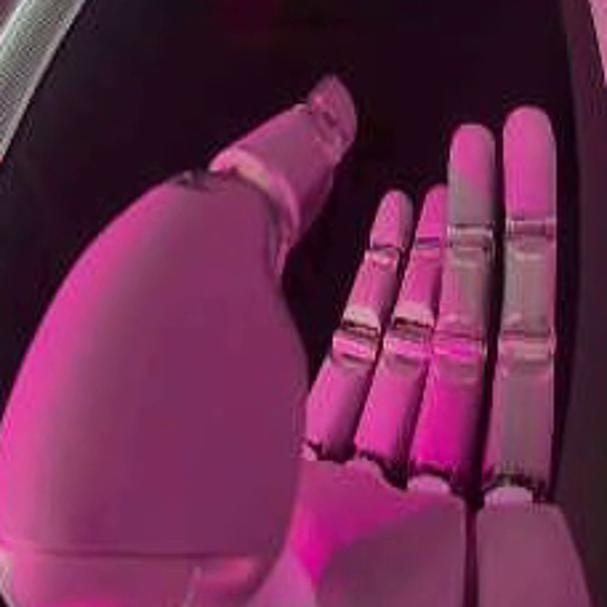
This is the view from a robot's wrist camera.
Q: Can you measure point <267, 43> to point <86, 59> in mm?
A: 673
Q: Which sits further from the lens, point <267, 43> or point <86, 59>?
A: point <86, 59>
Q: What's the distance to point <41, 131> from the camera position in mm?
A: 901
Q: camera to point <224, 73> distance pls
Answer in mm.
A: 808
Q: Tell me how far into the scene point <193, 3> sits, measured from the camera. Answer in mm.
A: 905
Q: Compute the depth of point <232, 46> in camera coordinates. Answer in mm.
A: 826
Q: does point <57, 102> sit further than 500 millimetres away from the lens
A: Yes.
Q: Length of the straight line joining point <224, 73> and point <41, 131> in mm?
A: 652
